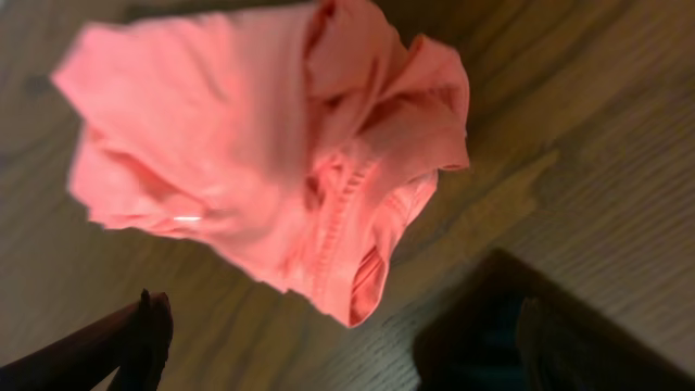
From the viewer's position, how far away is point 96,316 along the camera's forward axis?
249 millimetres

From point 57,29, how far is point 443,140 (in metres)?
0.278

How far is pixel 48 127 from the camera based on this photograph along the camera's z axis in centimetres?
25.3

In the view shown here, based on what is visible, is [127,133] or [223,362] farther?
[223,362]

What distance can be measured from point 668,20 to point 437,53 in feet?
0.312

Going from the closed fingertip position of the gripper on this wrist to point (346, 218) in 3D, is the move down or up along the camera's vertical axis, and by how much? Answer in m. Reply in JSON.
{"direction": "up", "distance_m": 0.024}

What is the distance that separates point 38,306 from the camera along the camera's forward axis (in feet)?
0.876

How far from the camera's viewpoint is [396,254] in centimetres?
18.4

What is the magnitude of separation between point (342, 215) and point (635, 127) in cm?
13.2

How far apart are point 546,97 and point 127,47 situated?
8.22 inches

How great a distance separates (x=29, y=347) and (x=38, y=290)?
0.047m

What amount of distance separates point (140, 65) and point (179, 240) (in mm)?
106

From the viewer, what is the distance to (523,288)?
0.545 feet

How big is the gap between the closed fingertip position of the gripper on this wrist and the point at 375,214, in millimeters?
65

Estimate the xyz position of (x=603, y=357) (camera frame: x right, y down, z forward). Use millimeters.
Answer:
(48, 31, 65)

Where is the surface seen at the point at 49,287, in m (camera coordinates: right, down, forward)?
(-0.222, 0.070, 0.262)

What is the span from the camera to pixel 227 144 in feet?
0.539

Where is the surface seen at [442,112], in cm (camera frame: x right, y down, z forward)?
(4.3, -3.6, 15.5)

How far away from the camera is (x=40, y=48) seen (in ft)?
0.821

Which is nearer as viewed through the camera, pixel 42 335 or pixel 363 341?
pixel 363 341

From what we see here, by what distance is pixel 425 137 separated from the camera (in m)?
0.146

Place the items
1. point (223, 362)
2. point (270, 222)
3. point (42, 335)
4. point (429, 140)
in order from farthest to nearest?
point (42, 335) > point (223, 362) > point (270, 222) > point (429, 140)

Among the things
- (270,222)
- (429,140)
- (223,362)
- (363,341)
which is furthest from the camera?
(223,362)

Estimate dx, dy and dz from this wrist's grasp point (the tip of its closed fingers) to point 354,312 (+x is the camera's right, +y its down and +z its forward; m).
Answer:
(0.005, 0.025, 0.084)

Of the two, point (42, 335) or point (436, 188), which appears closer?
point (436, 188)

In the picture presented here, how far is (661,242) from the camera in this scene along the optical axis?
0.149 meters

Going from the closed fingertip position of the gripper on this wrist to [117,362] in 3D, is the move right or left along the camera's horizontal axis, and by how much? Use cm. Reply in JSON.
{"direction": "left", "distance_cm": 4.8}
